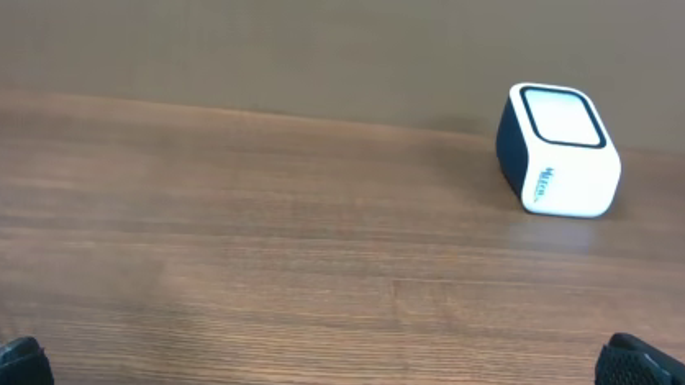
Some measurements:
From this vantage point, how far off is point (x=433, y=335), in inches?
13.9 in
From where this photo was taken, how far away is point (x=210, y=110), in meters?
0.600 m
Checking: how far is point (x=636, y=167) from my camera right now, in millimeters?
621 mm
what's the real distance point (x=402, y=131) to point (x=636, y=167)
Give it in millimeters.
275 mm
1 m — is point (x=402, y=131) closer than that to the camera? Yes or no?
yes
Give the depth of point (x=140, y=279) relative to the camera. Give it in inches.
14.1 in
